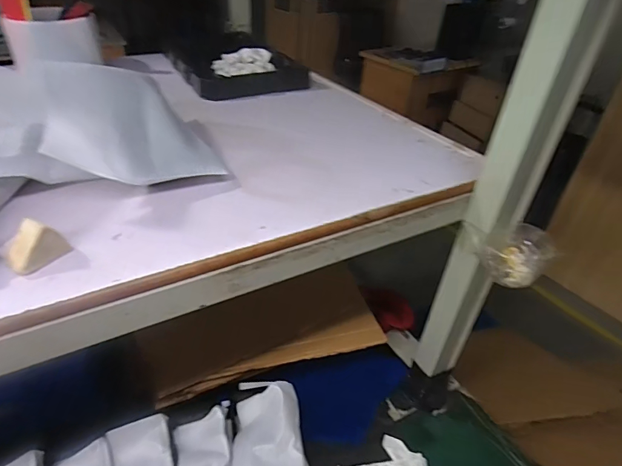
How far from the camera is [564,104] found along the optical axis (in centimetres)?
45.3

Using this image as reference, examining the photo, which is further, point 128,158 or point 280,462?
point 280,462

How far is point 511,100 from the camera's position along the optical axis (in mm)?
453

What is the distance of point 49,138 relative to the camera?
1.202 feet

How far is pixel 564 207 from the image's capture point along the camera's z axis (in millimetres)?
2244

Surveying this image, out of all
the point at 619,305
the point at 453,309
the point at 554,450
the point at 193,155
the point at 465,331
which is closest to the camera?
the point at 193,155

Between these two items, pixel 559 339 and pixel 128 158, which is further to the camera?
pixel 559 339

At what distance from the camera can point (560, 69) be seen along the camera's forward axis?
1.343ft

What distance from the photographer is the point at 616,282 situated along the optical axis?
7.009 ft

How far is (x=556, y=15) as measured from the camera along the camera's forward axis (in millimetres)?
396

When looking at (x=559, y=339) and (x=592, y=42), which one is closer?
(x=592, y=42)

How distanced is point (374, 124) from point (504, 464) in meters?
0.615

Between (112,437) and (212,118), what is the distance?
0.494 metres

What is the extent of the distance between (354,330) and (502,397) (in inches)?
16.67

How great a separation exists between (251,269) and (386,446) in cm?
48.1

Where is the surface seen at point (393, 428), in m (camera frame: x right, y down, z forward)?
(0.143, 0.345, 0.724)

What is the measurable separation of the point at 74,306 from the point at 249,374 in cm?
40.0

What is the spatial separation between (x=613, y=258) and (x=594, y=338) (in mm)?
621

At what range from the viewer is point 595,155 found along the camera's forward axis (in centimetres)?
205.7

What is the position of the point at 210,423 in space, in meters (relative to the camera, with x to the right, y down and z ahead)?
(-0.148, 0.279, 0.582)

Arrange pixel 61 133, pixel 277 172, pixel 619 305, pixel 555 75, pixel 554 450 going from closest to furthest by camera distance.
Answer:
pixel 61 133, pixel 555 75, pixel 277 172, pixel 554 450, pixel 619 305

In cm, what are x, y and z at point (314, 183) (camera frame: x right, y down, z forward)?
(0.3, -6.6, 53.4)

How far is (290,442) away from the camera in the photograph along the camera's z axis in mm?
553
